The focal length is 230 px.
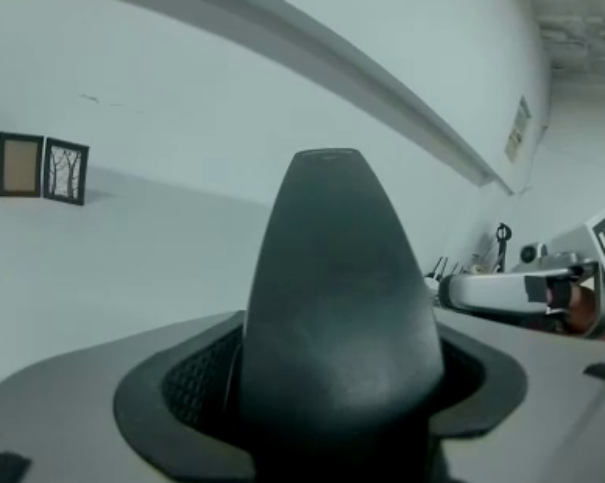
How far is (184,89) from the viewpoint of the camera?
0.628m

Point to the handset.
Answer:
[336,306]

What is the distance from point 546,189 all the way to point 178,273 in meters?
2.878

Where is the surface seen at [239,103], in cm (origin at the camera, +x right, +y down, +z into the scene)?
(-22.8, -46.7, 71.6)

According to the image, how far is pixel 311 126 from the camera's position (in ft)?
2.804

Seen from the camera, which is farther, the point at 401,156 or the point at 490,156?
the point at 490,156

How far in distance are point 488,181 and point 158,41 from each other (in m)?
2.369

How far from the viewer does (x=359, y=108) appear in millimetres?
887

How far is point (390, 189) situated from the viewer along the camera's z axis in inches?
47.09

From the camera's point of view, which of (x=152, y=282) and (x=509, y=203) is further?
(x=509, y=203)

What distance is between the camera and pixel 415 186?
1.270 metres

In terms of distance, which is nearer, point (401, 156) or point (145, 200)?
point (145, 200)

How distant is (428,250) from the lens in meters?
1.675

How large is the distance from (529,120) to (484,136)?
0.971 m

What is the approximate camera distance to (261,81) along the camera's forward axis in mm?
699

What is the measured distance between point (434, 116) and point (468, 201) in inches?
41.53

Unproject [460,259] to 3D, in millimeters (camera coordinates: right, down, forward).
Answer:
(1497, 212, 1968)

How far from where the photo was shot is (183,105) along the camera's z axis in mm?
653
